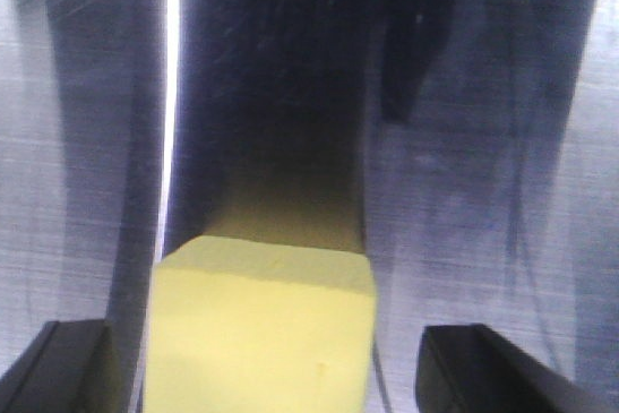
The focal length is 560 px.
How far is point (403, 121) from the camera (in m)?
0.185
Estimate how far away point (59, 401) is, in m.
0.085
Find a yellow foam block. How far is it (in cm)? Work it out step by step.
Position in the image: (260, 340)
Opposite edges: (147, 366), (365, 384)
Span in pixels = sqrt((365 - 147)**2 + (384 - 366)**2) = 219 px
True span ~ 5.4 cm
Distance from the camera = focal length * true span / span in pixels = 560 * 5.4 / 219 = 13.8 cm
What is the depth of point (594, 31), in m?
0.174
